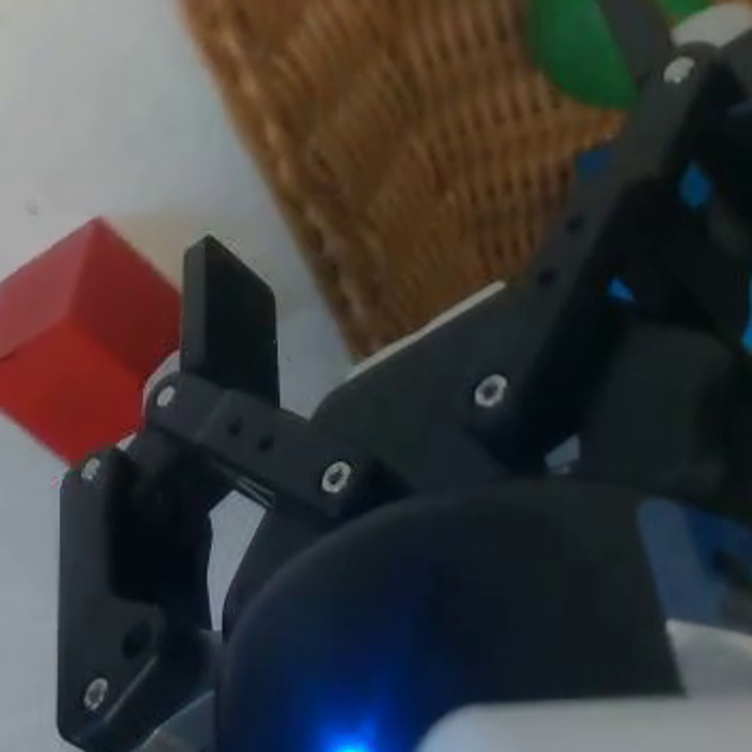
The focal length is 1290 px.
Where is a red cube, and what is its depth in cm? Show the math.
Location: (67, 336)
Edge pixels: (16, 421), (147, 252)
Size in pixels = sqrt((147 - 16)^2 + (421 - 252)^2) = 214 px
Physical size: about 7.0 cm
Depth = focal length * physical size / size in pixels = 1290 * 7.0 / 214 = 42.2 cm
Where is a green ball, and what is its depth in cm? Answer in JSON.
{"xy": [560, 11], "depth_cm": 32.0}
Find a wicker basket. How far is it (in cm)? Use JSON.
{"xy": [357, 33], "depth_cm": 34.1}
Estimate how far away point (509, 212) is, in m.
0.382
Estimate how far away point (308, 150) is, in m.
0.329
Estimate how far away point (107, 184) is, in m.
0.412
